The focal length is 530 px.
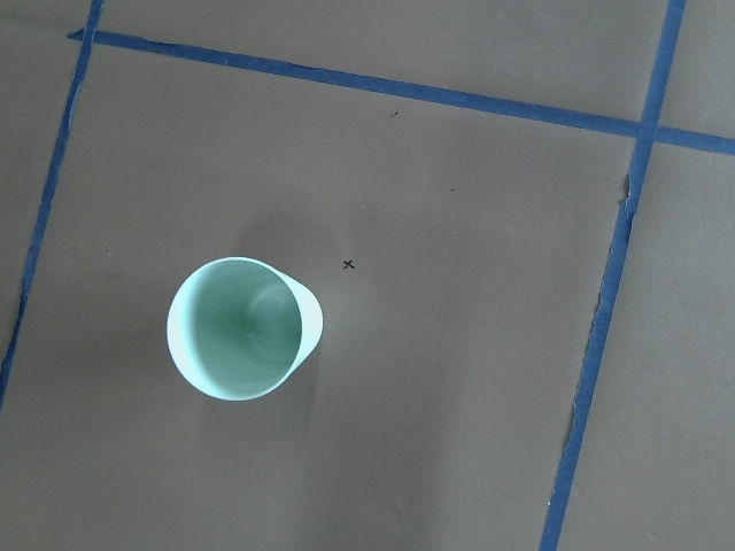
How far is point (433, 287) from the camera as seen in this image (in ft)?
1.146

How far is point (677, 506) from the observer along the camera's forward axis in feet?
1.051

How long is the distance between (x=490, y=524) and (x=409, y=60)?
308 mm

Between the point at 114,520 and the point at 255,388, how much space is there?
0.602 ft

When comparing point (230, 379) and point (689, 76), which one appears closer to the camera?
point (230, 379)

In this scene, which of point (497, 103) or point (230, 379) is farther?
point (497, 103)

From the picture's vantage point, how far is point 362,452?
352mm

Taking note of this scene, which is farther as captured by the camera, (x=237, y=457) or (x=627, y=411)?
(x=237, y=457)

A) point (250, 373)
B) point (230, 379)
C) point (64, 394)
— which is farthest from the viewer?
point (64, 394)

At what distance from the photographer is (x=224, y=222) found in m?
0.374

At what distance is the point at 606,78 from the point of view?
338 millimetres

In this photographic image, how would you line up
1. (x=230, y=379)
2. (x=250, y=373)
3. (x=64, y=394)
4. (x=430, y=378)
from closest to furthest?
(x=230, y=379) < (x=250, y=373) < (x=430, y=378) < (x=64, y=394)

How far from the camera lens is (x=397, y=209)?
35.5cm

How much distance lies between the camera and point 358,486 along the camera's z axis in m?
0.351

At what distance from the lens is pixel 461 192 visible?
0.349 meters

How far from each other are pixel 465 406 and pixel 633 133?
0.203m

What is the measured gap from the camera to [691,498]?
319 mm

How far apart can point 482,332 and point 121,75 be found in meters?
0.320

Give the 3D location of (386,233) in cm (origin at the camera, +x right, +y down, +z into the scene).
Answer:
(1.2, -2.7, 35.6)

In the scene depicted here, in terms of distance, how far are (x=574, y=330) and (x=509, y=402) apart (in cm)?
6.2

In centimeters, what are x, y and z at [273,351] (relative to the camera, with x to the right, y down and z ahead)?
(-6.4, 5.3, 35.9)

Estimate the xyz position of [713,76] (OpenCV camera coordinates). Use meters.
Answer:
(0.214, -0.123, 0.328)

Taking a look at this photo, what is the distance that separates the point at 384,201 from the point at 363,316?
78 millimetres
